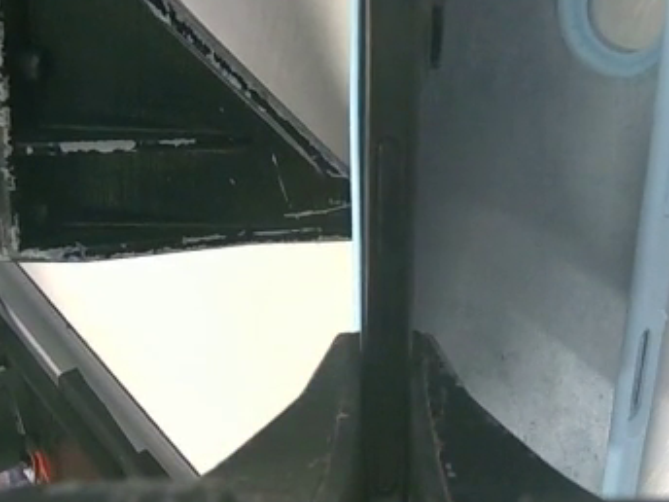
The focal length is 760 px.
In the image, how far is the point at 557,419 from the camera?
16.5 cm

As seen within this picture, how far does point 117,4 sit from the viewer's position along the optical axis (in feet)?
0.501

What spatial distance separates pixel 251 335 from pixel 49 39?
0.401 ft

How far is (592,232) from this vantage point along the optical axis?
147 mm

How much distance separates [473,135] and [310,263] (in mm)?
71

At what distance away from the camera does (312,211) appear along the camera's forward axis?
0.180 metres

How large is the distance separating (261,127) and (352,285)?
2.14 inches

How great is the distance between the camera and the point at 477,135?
0.161 meters

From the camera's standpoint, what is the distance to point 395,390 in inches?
4.36

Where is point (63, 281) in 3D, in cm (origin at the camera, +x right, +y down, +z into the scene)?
(-12.3, 1.4, 35.7)

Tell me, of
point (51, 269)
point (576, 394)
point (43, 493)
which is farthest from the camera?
point (51, 269)

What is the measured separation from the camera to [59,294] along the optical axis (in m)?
0.363

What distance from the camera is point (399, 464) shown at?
11.1 cm

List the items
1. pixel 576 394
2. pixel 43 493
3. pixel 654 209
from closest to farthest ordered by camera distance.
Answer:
pixel 43 493
pixel 654 209
pixel 576 394

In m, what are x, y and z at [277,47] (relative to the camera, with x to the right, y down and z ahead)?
(-0.015, -0.054, 0.203)

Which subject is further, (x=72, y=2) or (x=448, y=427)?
(x=72, y=2)

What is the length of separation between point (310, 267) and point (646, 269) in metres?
0.101

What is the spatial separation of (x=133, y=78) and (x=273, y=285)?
9.0 centimetres

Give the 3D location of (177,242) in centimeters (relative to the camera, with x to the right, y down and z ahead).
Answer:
(-3.5, -0.2, 17.3)

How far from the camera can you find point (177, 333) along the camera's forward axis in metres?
0.286

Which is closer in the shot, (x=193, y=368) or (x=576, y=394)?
(x=576, y=394)

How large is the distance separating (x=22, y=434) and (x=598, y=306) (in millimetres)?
348

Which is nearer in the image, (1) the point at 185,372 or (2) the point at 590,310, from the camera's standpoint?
(2) the point at 590,310
